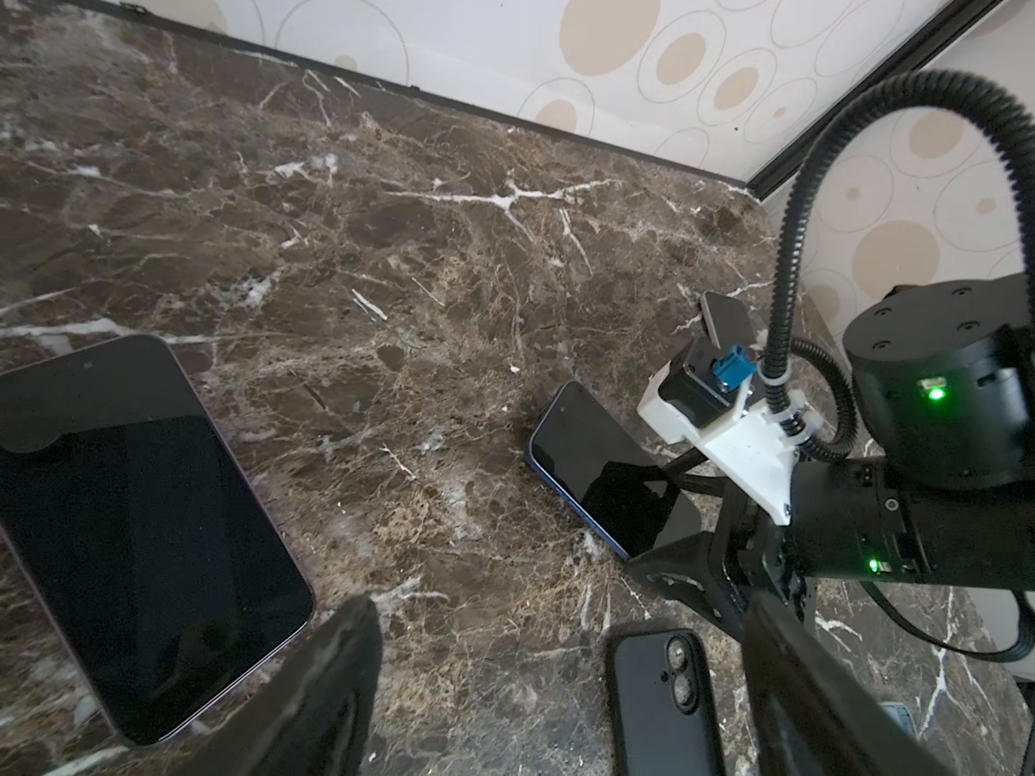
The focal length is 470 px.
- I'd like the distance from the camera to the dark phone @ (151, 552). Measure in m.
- 0.190 meters.
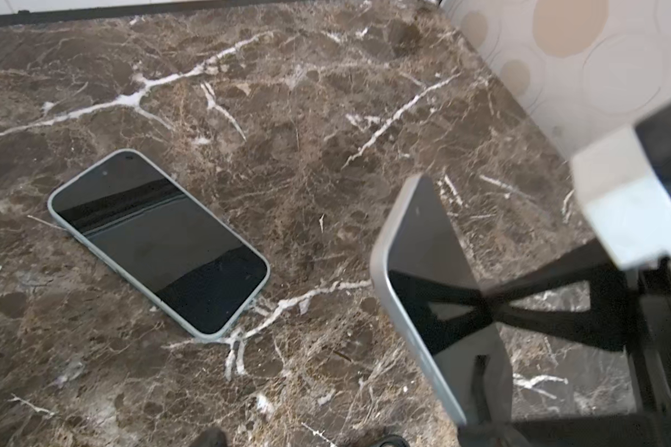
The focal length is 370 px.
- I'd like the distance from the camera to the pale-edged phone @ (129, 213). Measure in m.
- 0.273 meters.
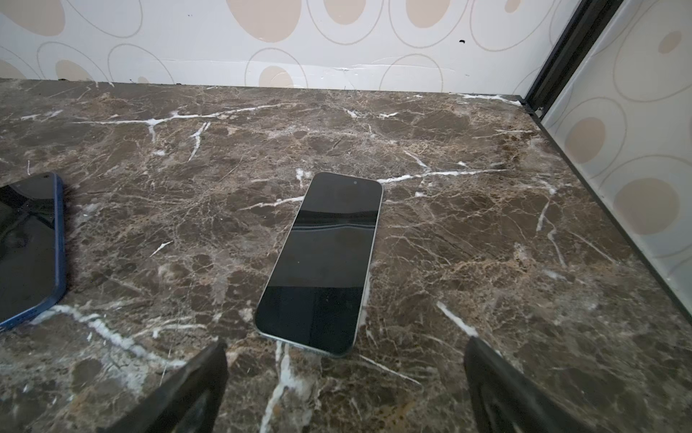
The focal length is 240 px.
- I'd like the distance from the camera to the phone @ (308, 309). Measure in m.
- 0.169 meters.
